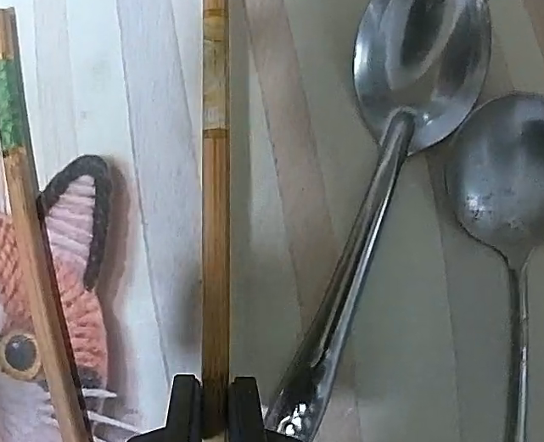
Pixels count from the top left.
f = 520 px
- the point at (57, 57) camera depth: 13.1 centimeters
- the point at (335, 137) depth from viewpoint: 12.2 centimeters
- 3D distance between the point at (505, 23) and the point at (335, 137): 5.7 centimeters
- distance the point at (526, 200) to the point at (446, 349): 4.0 centimeters
- lens-to-point at (526, 200) distance: 11.2 centimeters
- viewer distance to the point at (465, 17): 11.4 centimeters
- point-to-point distance the point at (465, 17)–the point at (181, 242): 8.8 centimeters
